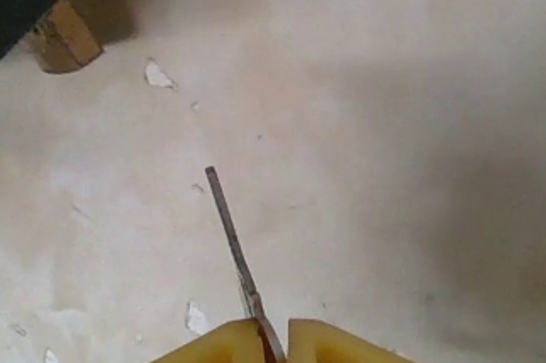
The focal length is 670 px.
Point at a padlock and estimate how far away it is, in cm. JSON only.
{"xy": [66, 38], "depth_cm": 14.4}
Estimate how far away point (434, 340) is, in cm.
10.8
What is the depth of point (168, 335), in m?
0.146
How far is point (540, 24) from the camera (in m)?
0.101
